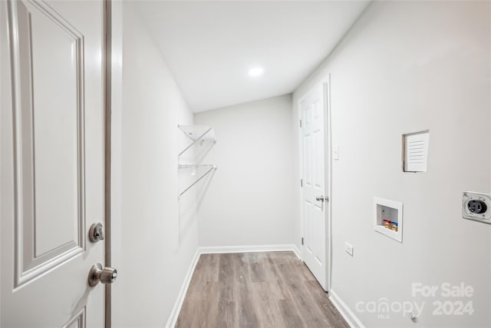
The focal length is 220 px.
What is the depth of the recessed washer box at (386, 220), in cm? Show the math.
Edge pixels: (374, 197), (401, 242)
Real size ≈ 33.1 cm
Size in pixels = √((401 − 374)² + (242 − 197)²) = 52 px
Distance = focal length × real size / size in pixels = 220 × 33.1 / 52 = 140.0 cm
